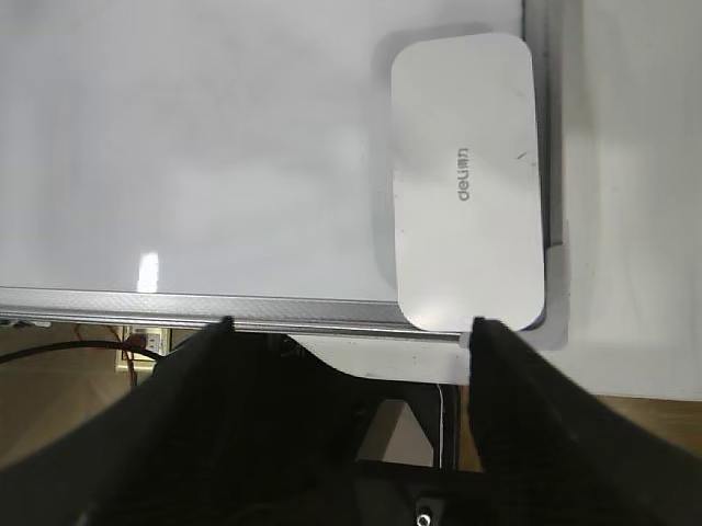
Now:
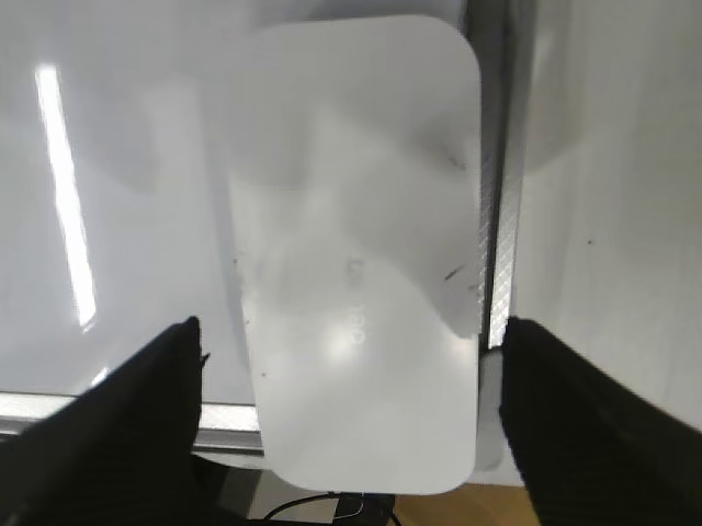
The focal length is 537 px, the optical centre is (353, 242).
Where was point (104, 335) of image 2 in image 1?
[287, 251]
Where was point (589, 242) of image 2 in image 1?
[613, 182]
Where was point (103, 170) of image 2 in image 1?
[307, 141]
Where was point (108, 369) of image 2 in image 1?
[284, 277]
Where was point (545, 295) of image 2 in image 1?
[587, 221]
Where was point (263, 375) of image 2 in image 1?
[403, 229]
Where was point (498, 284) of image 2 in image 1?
[553, 202]
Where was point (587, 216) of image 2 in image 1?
[609, 164]
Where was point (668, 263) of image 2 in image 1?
[670, 194]
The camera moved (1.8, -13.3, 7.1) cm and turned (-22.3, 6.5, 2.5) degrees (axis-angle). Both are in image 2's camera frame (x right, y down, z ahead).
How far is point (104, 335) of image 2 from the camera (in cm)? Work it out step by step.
Same point in image 1: (287, 251)
Lens distortion: small
Corrected for the turn = (287, 251) rotated by (22.3, -6.5, -2.5) degrees = (212, 35)
Shift in y = 35 − 335 = -300 px
Pixels from centre = 35 − 242 = -207 px
Depth = (focal length × move down − pixels from centre × move ahead) ÷ shift = (537 × (-13.3) − (-207) × 7.1) ÷ (-300) = (-7142.1 − (-1469.7)) ÷ (-300) = -5672.4 ÷ (-300) = 18.9 cm
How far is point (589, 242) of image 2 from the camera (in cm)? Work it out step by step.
Same point in image 1: (613, 182)
Lens distortion: small
Corrected for the turn = (613, 182) rotated by (22.3, -6.5, -2.5) degrees = (562, -54)
Shift in y = -54 − 242 = -296 px
Pixels from centre = -54 − 242 = -296 px
Depth = (focal length × move down − pixels from centre × move ahead) ÷ shift = (537 × (-13.3) − (-296) × 7.1) ÷ (-296) = (-7142.1 − (-2101.6)) ÷ (-296) = -5040.5 ÷ (-296) = 17.0 cm
